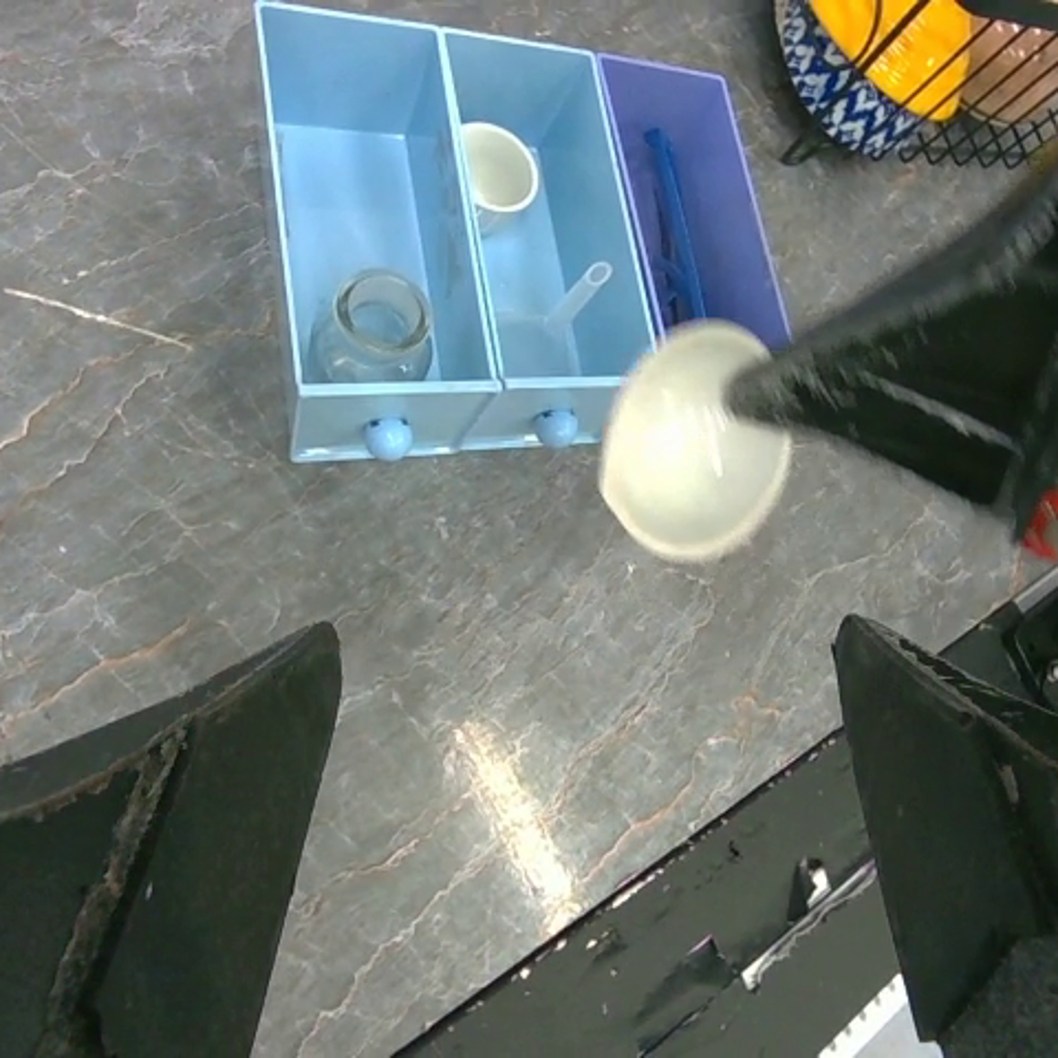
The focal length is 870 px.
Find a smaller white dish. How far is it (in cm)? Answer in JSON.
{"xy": [688, 472], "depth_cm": 24.6}
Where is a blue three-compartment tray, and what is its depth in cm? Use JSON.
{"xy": [371, 98], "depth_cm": 39.0}
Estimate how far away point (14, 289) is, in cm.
33.6
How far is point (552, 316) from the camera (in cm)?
38.9
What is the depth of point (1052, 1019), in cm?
7.9
